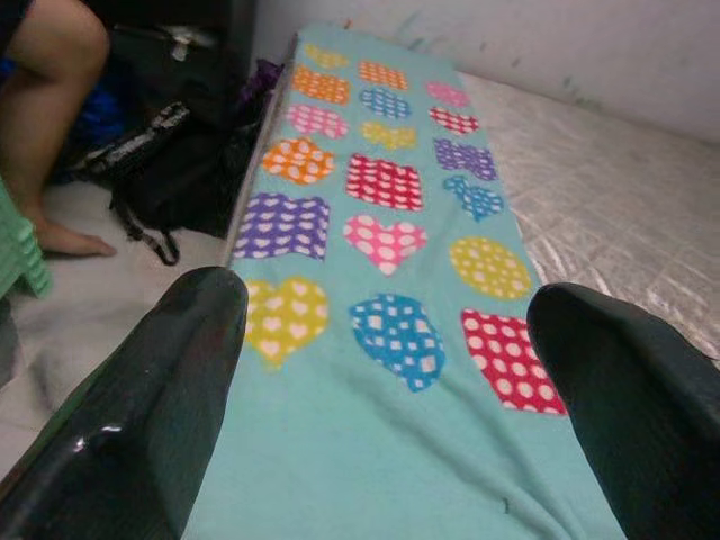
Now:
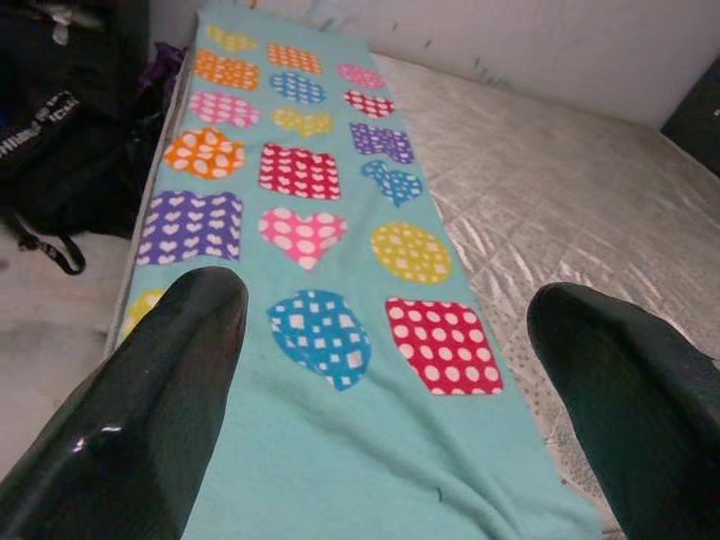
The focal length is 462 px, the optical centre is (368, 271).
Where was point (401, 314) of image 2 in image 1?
[476, 326]
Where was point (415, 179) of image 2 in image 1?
[496, 196]
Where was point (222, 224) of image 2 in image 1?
[311, 226]
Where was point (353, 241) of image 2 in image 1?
[433, 251]
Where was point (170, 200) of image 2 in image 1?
[265, 201]
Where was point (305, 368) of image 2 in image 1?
[382, 366]
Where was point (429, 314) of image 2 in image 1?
[504, 329]
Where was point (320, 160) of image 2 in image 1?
[403, 172]
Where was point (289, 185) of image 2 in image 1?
[374, 194]
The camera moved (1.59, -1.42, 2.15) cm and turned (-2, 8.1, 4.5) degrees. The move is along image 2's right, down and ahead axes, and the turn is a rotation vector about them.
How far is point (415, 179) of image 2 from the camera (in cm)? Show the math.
In image 1: (496, 196)
Lens distortion: small
Without the rotation = (496, 196) rotated by (2, -8.1, -4.5) degrees = (422, 175)
Parallax in x = 422 - 415 = 7 px, too small to triangulate
Depth ~ 89.9 cm
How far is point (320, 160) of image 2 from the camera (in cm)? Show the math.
In image 1: (403, 172)
Lens distortion: small
Without the rotation = (403, 172) rotated by (2, -8.1, -4.5) degrees = (329, 155)
Parallax in x = 329 - 320 = 9 px, too small to triangulate
Depth ~ 82.7 cm
